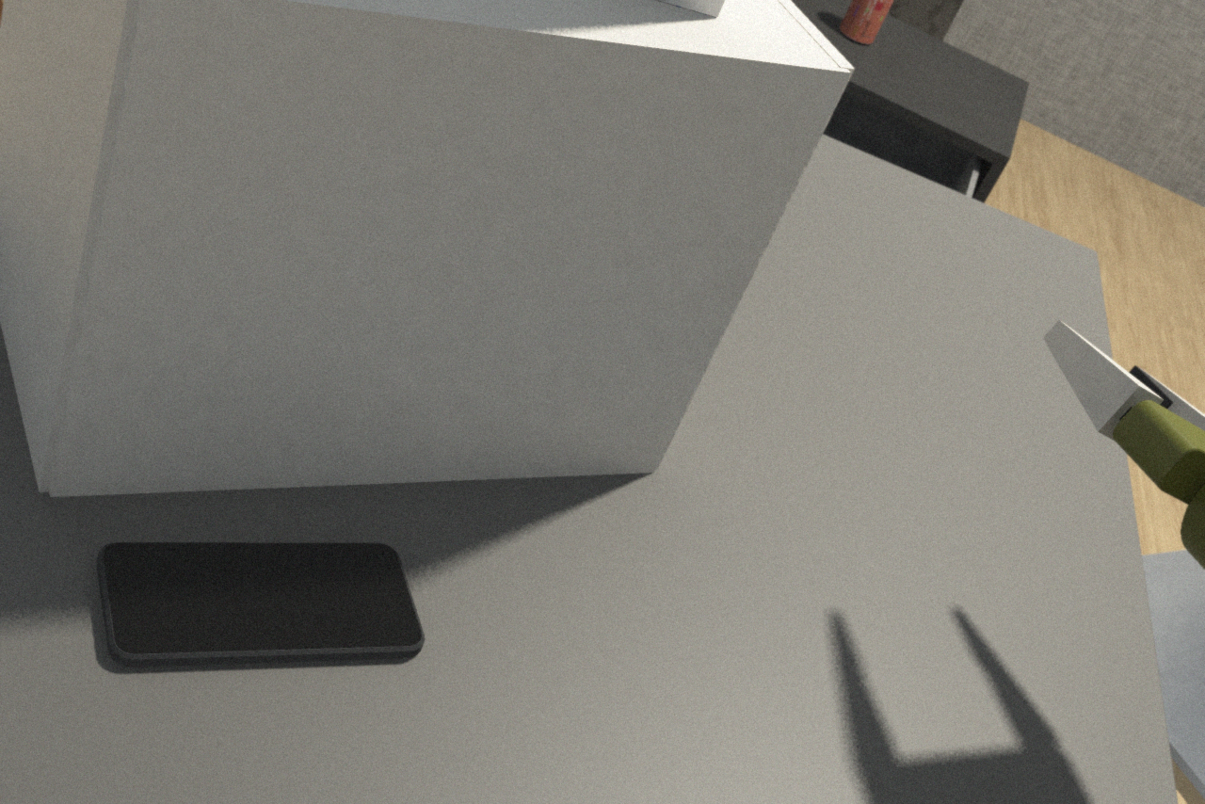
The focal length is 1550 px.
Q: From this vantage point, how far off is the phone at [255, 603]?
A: 28.1 inches.
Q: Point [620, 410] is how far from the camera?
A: 33.7 inches.
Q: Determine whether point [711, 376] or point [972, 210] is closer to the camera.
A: Point [711, 376].
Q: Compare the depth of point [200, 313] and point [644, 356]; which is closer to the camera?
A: Point [200, 313].
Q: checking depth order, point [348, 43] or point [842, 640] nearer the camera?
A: Point [348, 43].
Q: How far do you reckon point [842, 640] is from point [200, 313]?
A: 15.2 inches.
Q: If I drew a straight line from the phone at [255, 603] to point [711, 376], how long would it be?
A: 15.2 inches.
